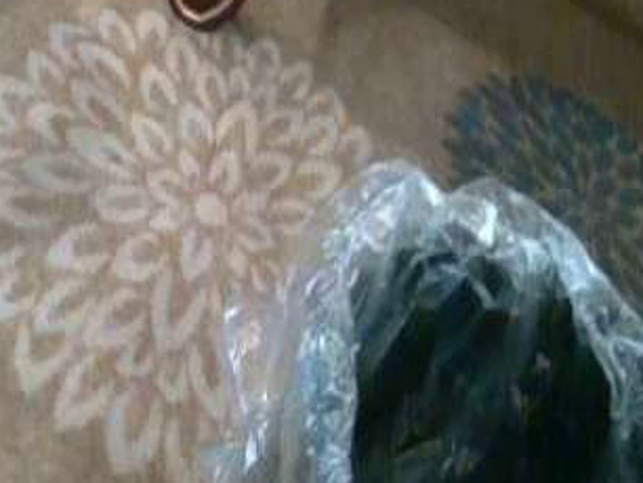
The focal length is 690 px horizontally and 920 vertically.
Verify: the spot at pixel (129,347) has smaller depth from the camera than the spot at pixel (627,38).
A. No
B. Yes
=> B
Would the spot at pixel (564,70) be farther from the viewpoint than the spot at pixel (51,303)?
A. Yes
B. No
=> A
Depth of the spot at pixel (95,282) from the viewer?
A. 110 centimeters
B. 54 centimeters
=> B
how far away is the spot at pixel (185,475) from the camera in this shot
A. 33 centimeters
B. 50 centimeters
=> B
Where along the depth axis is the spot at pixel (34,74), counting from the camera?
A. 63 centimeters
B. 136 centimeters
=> A
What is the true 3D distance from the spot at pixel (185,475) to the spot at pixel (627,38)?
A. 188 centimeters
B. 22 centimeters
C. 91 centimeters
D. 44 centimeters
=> C
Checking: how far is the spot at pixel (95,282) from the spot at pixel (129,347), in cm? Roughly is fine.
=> 5 centimeters
